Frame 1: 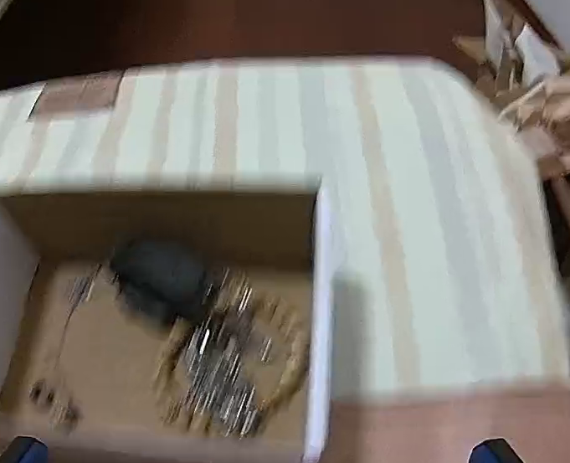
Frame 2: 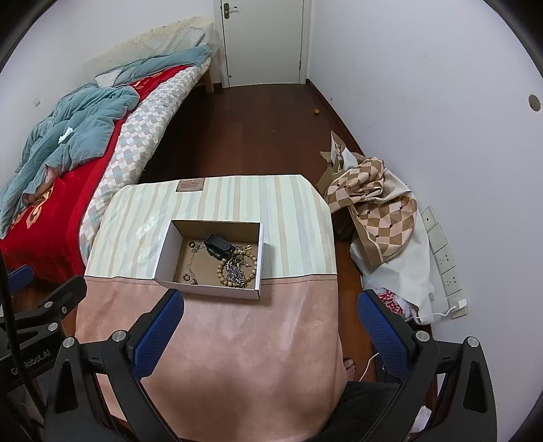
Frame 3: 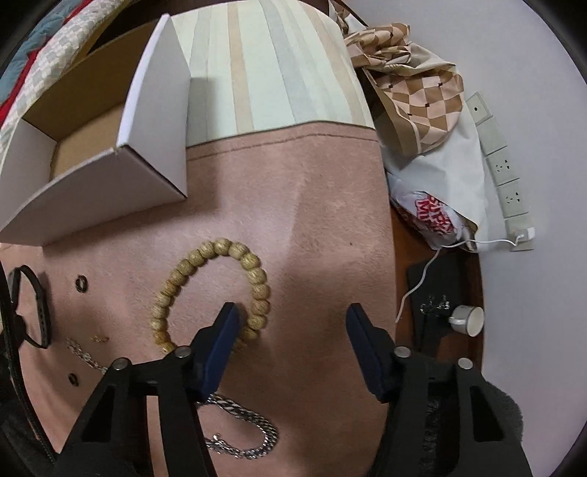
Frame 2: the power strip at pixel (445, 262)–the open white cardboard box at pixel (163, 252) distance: 87.9 cm
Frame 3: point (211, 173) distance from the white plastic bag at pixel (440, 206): 49.4 cm
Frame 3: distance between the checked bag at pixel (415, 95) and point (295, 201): 56.7 cm
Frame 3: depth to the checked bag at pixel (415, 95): 42.3 cm
